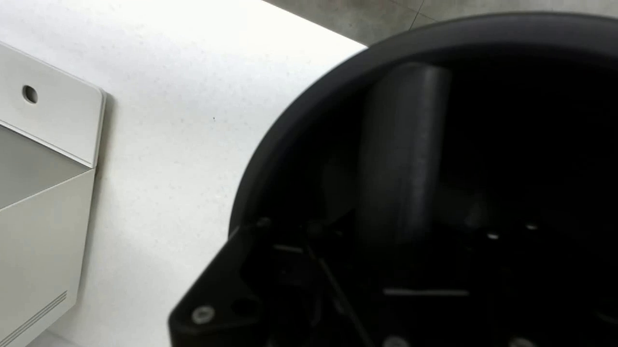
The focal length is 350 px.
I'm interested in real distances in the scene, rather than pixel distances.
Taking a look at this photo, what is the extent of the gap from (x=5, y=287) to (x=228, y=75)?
1.070 feet

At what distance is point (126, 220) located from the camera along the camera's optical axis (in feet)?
1.543

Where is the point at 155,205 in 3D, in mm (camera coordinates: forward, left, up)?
(452, 198, -38)

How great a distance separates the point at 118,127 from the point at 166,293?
241mm

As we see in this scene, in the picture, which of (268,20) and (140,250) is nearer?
(268,20)

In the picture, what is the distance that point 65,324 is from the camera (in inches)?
22.54

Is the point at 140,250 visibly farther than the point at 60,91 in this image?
Yes

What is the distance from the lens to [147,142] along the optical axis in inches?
16.58

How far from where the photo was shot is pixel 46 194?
37.4 centimetres

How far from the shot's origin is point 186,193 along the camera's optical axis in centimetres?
43.6

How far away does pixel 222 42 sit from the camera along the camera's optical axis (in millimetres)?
360

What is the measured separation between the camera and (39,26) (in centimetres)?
39.4

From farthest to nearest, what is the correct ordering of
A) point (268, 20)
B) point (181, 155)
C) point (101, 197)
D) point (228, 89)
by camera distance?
point (101, 197), point (181, 155), point (228, 89), point (268, 20)

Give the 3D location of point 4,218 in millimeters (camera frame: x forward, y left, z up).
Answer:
(334, 288, -40)

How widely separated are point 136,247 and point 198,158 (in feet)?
0.574

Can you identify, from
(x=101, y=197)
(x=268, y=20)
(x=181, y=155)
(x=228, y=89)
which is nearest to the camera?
(x=268, y=20)

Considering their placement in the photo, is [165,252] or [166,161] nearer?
[166,161]

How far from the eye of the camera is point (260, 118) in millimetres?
380

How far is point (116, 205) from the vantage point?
46.5cm

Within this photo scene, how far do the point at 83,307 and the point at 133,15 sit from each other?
1.466ft

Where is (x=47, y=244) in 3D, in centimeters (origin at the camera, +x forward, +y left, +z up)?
(40.9, 30.4, -8.0)

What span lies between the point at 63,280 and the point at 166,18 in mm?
371

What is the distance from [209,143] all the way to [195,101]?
4.9 cm
